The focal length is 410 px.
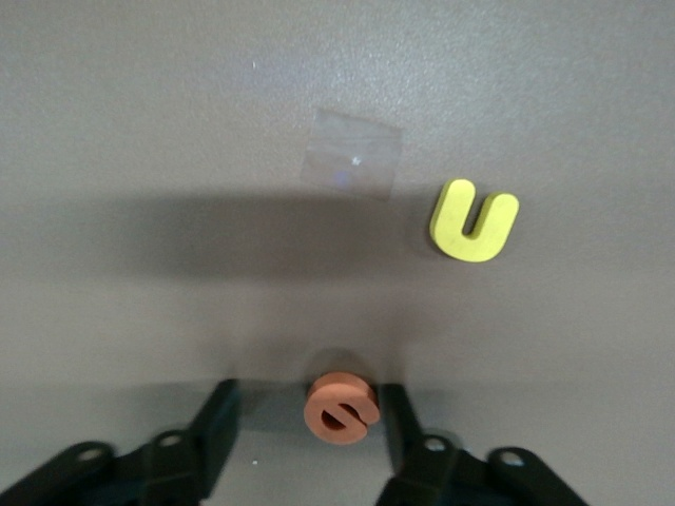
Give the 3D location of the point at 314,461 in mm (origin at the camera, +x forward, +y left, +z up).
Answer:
(159, 10, -81)

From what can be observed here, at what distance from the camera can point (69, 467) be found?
99 mm

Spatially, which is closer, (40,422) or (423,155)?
(423,155)

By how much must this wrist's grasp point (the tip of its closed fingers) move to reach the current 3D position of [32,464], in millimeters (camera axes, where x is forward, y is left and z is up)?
(0, 114, -25)

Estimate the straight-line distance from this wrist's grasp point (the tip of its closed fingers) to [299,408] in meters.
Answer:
0.011

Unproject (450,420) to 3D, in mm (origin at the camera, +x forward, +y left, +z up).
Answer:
(153, -42, -62)

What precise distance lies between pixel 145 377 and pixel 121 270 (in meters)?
0.042

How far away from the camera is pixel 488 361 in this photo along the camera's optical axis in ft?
0.482

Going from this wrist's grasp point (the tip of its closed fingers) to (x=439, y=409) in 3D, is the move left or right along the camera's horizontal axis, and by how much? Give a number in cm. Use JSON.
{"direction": "right", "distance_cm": 4.8}

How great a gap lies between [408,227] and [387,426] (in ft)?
0.236

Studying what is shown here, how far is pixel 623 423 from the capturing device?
0.494 ft

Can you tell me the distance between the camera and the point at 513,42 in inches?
4.86

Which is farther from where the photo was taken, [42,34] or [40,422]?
[40,422]

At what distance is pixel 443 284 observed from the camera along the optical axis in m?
0.141

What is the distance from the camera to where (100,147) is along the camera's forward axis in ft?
0.442

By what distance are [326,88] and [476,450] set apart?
0.468ft

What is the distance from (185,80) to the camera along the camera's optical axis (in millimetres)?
129

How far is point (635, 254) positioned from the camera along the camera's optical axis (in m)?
0.136

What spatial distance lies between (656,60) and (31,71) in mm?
196

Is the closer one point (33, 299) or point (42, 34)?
point (42, 34)

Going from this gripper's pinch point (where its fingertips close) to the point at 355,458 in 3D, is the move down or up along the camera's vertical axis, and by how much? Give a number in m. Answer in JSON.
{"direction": "down", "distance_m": 0.020}

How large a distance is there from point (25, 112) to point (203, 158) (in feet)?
0.197

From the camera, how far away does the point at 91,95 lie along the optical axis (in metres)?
0.131

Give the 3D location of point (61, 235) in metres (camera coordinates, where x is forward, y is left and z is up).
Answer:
(0.142, 0.098, 0.007)

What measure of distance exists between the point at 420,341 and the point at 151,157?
11.2 cm
